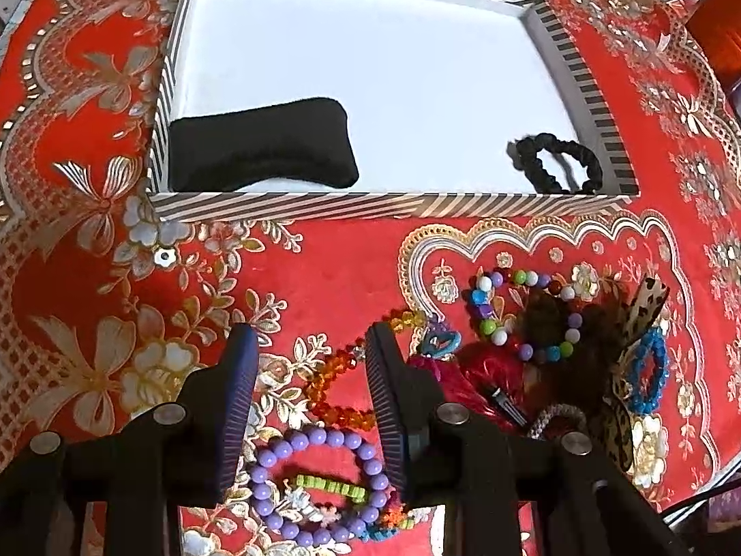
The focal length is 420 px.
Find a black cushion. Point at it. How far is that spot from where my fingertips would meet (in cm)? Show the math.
Where the fingertips would meet: pixel (313, 336), depth ≈ 13.1 cm
Black cushion: pixel (262, 145), depth ≈ 22.5 cm
Ahead = object depth − fingertip depth = 22.5 − 13.1 = 9.4 cm
Right of the fingertips ≈ -2.8 cm
Down from the fingertips ≈ -7.9 cm
Straight-line distance = √(ahead² + right² + down²) = √(9.4² + (-2.8)² + (-7.9)²) = 12.6 cm
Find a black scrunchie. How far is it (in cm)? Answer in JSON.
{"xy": [560, 164], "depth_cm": 28.4}
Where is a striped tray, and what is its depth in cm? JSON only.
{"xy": [380, 207], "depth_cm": 22.9}
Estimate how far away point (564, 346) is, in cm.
20.6
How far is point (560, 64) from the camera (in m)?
0.32
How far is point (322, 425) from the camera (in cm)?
20.1
